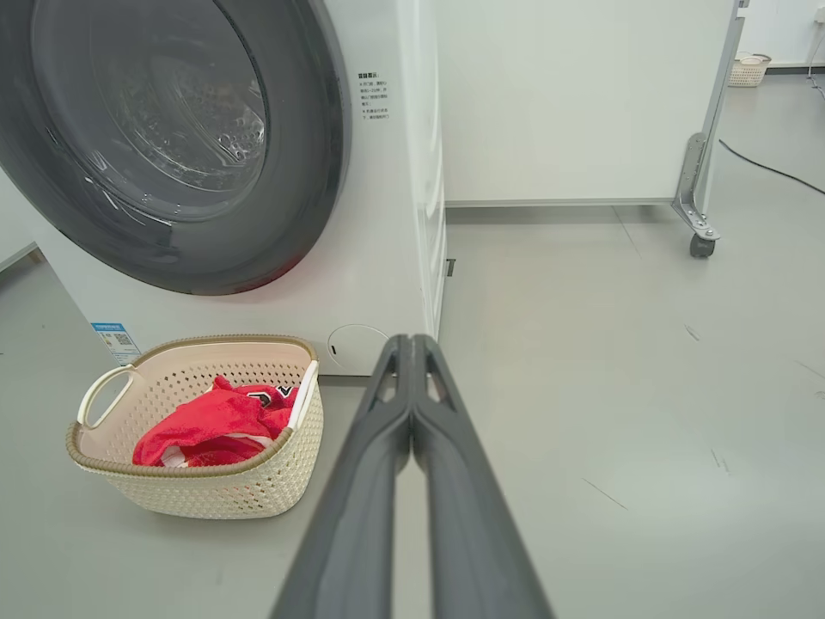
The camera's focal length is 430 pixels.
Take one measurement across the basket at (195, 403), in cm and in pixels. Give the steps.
Real size ≈ 24.9 cm
Edge pixels: (195, 339), (195, 517)
Apparent size = 517 − 339 = 178 px
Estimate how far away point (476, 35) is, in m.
0.88
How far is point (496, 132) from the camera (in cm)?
100.2
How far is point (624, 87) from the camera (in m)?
0.89
